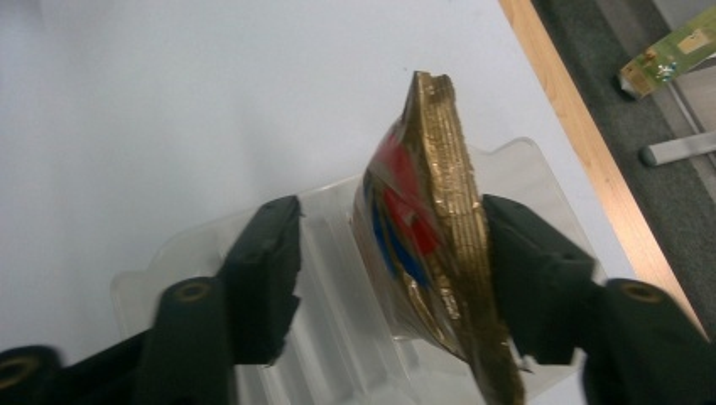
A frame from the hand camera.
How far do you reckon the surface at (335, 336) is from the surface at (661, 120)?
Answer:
154.9 cm.
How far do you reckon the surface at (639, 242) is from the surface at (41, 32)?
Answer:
54.3 cm.
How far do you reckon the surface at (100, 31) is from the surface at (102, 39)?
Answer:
0.8 cm.
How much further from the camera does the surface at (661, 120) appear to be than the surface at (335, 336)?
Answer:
103.0 cm.
